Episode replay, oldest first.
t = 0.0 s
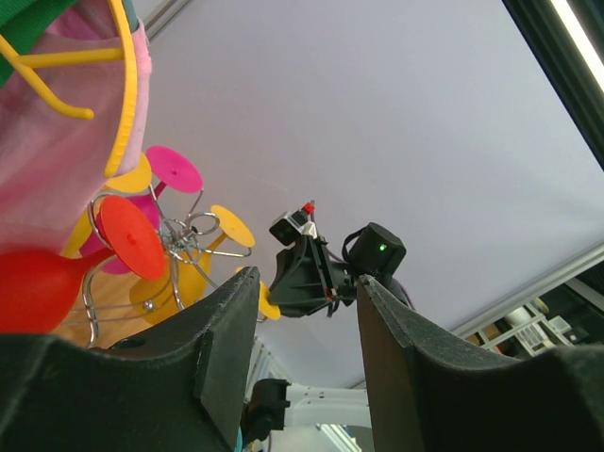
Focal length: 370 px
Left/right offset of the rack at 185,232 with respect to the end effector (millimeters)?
left 130
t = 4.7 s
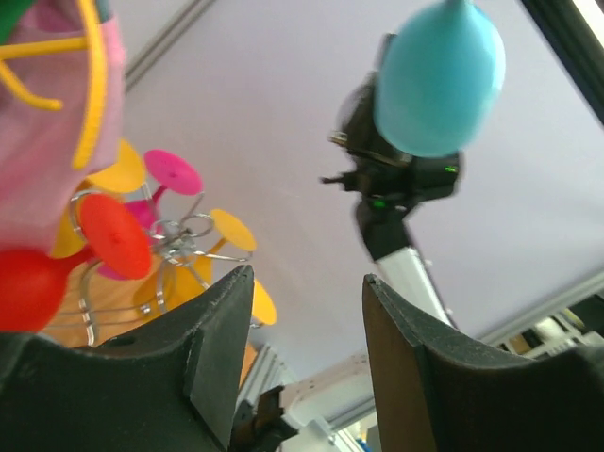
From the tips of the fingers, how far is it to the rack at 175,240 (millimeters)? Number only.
266
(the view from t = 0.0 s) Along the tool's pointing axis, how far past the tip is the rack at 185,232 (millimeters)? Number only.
160
